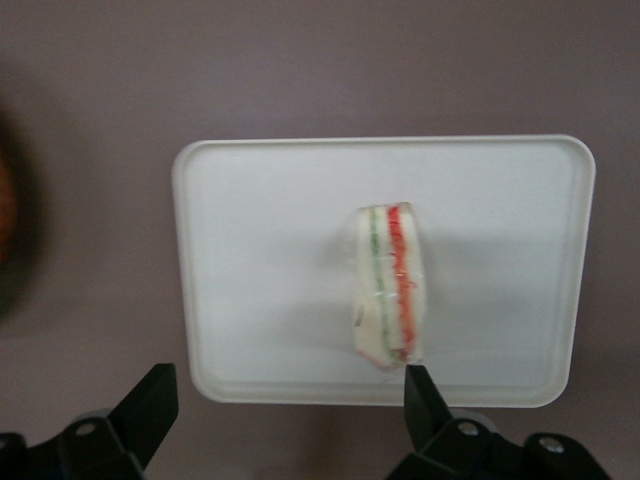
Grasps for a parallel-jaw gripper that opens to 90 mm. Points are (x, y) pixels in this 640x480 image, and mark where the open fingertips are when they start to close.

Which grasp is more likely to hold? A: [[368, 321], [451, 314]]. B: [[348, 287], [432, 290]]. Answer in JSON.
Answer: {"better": "B", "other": "finger_hits_object"}

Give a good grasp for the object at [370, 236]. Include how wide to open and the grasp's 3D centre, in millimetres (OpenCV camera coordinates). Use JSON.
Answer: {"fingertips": [[345, 287], [433, 289]], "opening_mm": 78, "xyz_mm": [59, 38, 344]}

